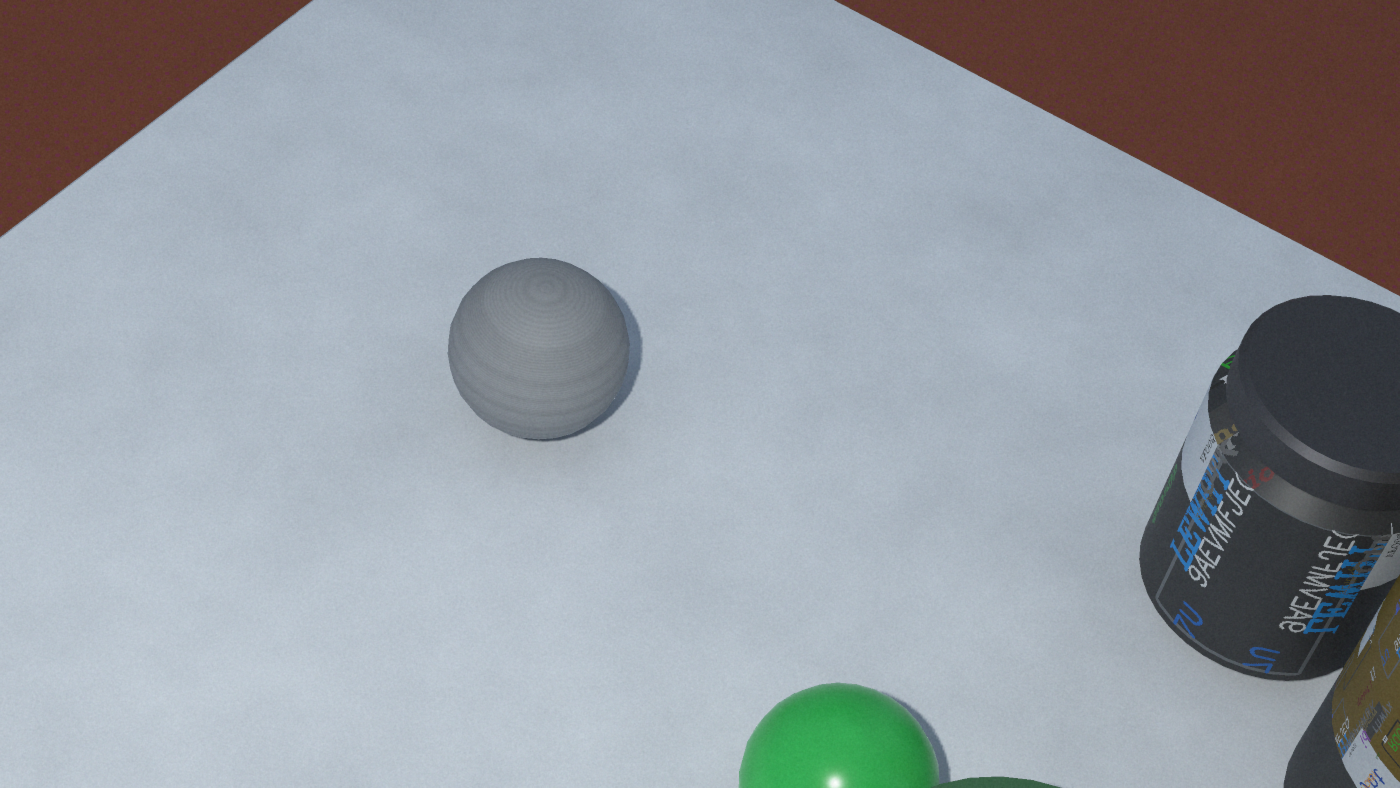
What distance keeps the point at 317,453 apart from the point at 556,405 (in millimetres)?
73

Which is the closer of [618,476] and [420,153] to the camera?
[618,476]

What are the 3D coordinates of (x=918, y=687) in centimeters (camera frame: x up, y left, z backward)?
(-8.1, -6.0, -64.2)

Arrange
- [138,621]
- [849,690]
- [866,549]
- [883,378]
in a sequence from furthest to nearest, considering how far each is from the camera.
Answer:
[883,378] > [866,549] > [138,621] > [849,690]

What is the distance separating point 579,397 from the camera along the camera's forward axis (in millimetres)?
651

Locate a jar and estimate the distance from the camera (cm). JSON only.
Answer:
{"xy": [1286, 494], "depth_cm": 60.2}

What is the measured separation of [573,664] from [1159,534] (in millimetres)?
169

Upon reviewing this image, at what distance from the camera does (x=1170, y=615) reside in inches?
25.83

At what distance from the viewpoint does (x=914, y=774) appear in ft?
1.873

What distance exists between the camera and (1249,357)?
1.995ft

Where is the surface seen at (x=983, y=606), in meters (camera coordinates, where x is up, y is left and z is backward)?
(-0.060, -0.081, -0.662)

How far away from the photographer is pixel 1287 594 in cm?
62.2

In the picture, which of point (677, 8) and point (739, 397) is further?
point (677, 8)

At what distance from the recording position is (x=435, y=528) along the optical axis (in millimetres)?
656

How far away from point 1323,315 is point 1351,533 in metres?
0.061

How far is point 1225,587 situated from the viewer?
24.89 inches

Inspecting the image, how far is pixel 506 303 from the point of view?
647 mm

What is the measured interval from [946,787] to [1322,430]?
144mm
